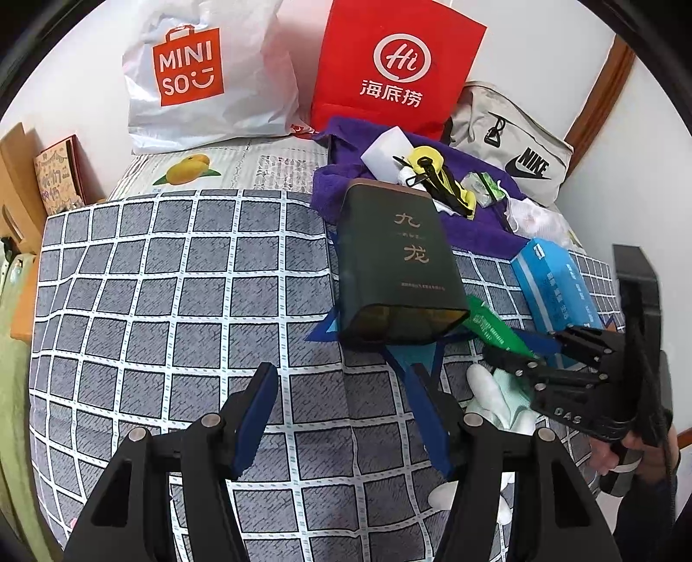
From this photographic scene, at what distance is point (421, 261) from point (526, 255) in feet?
0.651

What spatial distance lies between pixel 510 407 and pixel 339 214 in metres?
0.227

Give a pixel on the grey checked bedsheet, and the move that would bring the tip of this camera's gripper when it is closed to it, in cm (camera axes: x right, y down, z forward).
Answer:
(173, 303), offset (-13.1, -3.3, 4.8)

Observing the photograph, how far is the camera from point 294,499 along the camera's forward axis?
0.423 ft

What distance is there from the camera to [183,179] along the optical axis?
0.818 ft

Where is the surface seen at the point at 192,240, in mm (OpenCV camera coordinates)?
(-130, -53, 202)

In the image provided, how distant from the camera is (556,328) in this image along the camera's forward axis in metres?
0.216

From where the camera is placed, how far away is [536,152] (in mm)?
356

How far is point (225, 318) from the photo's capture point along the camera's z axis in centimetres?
18.3

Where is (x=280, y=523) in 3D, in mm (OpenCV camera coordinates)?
(-39, 139, 119)

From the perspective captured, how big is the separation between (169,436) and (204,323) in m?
0.124

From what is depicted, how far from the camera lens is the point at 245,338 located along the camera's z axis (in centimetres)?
18.0

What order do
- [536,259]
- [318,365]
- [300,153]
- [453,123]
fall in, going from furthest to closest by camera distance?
[453,123] → [300,153] → [536,259] → [318,365]

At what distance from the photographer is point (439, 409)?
0.265ft

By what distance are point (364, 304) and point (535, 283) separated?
23.7cm

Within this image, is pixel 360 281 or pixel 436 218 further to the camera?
pixel 436 218

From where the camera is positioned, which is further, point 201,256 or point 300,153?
point 300,153

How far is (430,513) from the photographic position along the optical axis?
0.136 m
